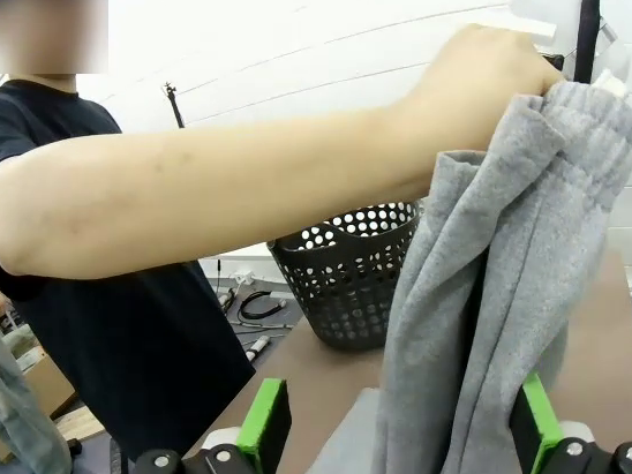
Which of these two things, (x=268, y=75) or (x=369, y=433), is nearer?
(x=369, y=433)

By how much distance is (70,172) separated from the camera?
0.693 ft

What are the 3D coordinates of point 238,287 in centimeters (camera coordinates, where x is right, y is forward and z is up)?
(-53.4, 281.0, -34.5)

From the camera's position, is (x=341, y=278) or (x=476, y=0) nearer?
(x=341, y=278)

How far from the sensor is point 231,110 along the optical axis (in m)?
2.116

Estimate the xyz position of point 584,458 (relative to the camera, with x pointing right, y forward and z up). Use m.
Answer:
(0.061, 0.071, -0.050)

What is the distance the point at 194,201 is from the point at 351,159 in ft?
0.265

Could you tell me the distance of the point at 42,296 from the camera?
0.450 m

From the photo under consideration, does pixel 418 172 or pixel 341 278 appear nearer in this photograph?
pixel 418 172

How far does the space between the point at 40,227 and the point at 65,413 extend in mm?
2517

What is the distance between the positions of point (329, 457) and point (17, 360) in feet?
8.926

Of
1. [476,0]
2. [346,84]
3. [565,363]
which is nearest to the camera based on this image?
[565,363]

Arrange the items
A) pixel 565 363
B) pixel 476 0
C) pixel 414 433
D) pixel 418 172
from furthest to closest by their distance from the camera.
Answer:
pixel 476 0 > pixel 565 363 > pixel 418 172 > pixel 414 433

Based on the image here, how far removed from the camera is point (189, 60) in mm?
2094

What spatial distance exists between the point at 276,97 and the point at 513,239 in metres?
1.980

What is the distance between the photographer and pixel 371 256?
56.1cm

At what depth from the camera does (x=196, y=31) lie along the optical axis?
1.986m

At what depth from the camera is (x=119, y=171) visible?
20.7 centimetres

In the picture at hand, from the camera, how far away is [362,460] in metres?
0.452

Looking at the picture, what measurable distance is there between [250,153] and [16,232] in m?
0.164

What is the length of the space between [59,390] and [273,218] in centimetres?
258.3

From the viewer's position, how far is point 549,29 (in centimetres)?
30.7

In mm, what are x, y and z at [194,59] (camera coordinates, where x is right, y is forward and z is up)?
(-666, 2075, 970)
